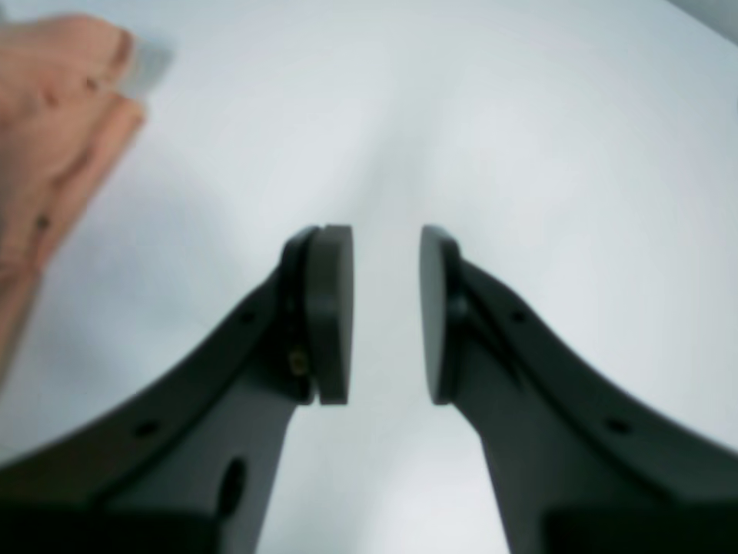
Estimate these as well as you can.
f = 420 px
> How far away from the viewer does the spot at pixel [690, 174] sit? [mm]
The depth is 366 mm.
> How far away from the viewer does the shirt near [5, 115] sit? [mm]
The depth is 246 mm.
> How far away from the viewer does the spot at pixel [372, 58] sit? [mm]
The depth is 325 mm.
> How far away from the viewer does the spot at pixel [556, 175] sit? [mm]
The depth is 334 mm.
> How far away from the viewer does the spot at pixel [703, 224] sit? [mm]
The depth is 355 mm.
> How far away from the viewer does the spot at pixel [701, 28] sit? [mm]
The depth is 419 mm.
